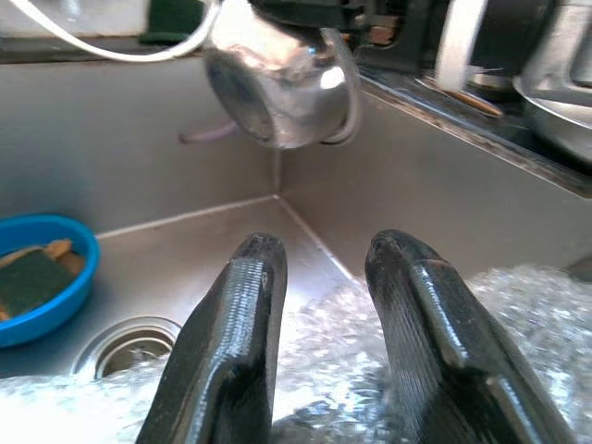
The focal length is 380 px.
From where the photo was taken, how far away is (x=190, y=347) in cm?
6.1

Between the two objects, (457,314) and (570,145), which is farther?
(570,145)

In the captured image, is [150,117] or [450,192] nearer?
[450,192]

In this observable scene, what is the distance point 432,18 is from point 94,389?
0.158 m

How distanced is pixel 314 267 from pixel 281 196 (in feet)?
0.486

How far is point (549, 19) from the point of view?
108 mm

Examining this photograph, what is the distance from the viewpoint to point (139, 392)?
109 mm

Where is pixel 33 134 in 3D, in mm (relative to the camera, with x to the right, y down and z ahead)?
(-279, -93, 385)

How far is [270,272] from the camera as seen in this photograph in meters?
0.075

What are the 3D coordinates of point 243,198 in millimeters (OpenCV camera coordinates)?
(-84, -38, 570)

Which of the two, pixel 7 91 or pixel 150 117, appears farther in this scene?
pixel 150 117

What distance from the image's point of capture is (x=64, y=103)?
15.06 inches

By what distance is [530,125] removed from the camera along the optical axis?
26.4 cm

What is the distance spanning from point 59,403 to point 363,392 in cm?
8.9

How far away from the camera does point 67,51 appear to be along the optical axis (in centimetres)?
36.4

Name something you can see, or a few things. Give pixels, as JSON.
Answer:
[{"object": "steel bowl", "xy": [277, 83]}]

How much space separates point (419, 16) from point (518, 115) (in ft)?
0.767

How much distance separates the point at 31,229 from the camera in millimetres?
420
